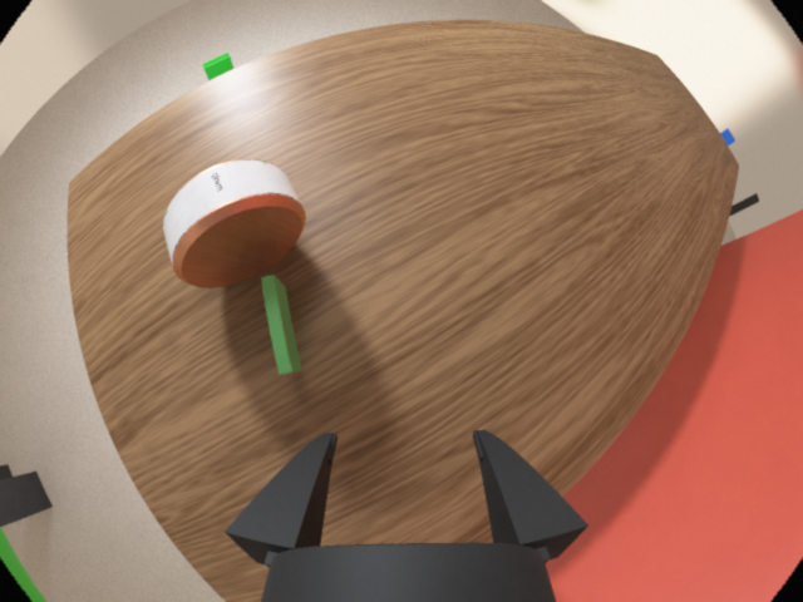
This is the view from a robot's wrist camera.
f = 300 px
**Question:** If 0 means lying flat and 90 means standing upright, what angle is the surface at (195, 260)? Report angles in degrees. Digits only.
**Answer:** 90

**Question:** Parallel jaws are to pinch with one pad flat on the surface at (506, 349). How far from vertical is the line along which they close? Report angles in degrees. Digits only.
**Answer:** 0

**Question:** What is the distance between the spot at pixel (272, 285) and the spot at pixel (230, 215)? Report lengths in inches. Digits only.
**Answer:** 2

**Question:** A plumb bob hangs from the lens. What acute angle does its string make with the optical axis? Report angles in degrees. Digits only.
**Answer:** 14

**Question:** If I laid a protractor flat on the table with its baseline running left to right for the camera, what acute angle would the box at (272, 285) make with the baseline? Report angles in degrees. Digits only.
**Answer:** 75

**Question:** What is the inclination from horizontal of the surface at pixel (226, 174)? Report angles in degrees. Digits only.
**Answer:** 17

